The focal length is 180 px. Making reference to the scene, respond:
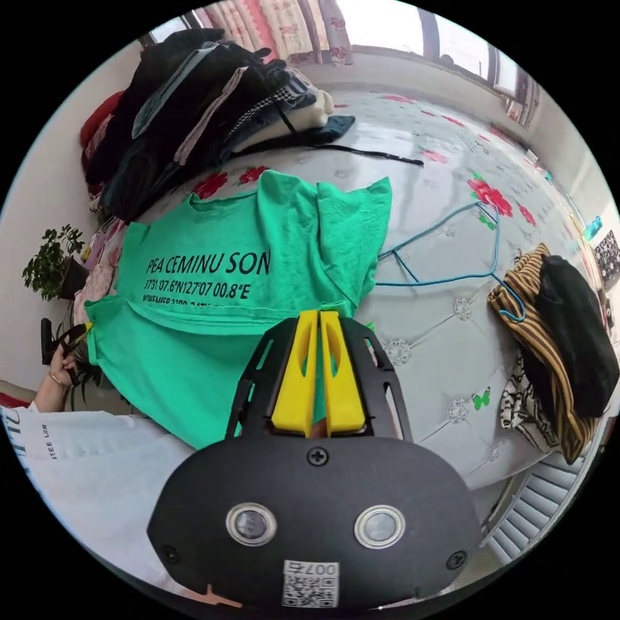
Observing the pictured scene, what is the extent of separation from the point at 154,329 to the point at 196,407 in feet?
0.58

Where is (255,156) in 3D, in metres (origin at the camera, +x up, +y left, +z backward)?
(0.443, 0.155, -0.376)

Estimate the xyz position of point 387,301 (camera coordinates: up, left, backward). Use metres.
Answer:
(0.018, -0.094, -0.211)

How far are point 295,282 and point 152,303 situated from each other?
0.30m

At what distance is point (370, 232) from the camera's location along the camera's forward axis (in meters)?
0.21

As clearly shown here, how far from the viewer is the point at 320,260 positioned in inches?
8.91

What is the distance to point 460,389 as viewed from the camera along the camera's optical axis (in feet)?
0.54

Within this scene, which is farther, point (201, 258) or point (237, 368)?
point (201, 258)

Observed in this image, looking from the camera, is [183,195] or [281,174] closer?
[281,174]

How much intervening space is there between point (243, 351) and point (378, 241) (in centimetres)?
22.0

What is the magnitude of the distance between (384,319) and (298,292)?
110mm

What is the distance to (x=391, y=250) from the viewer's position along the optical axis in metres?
0.23

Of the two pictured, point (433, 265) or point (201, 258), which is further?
point (201, 258)

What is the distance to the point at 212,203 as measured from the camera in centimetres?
31.5

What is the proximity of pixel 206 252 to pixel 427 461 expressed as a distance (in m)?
0.37

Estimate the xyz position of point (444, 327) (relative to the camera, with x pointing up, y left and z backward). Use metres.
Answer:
(-0.014, -0.167, -0.189)

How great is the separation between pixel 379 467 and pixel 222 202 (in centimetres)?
44.1

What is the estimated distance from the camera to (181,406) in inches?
7.99

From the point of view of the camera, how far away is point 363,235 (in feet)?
0.70

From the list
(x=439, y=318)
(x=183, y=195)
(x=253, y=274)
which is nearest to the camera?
(x=439, y=318)

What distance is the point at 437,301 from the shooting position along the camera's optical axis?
0.20m

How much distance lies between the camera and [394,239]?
232mm

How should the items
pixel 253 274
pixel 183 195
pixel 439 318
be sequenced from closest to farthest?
pixel 439 318
pixel 253 274
pixel 183 195
